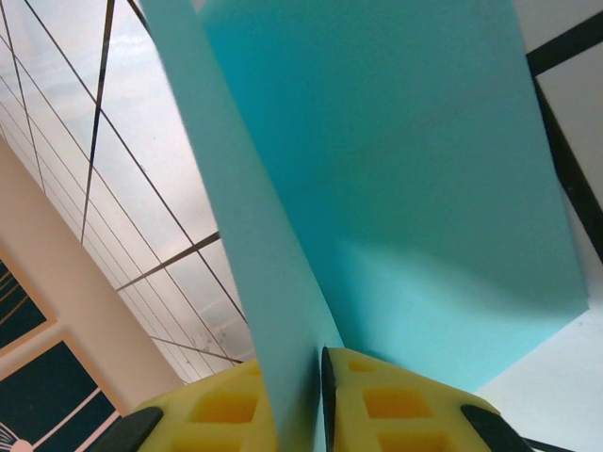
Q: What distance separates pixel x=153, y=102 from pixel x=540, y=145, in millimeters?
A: About 152 millimeters apart.
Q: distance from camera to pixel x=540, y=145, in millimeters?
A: About 67 millimeters from the camera.
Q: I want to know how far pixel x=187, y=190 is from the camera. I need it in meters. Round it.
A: 0.19 meters.
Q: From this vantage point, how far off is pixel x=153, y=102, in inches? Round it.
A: The depth is 6 inches.
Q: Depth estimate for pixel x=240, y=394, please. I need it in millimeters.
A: 70 millimeters.
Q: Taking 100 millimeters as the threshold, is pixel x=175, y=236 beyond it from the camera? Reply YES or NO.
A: YES
